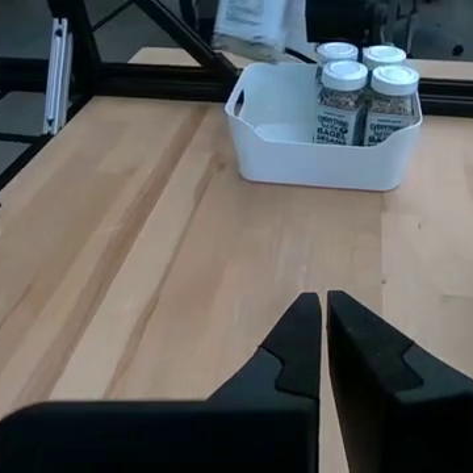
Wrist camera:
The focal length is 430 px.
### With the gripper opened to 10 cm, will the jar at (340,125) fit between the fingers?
Yes.

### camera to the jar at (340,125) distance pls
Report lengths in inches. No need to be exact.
17

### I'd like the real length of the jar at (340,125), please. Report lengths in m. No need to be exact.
0.08

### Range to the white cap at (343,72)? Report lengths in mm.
419

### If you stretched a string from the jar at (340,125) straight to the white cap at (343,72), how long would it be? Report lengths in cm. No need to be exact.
5

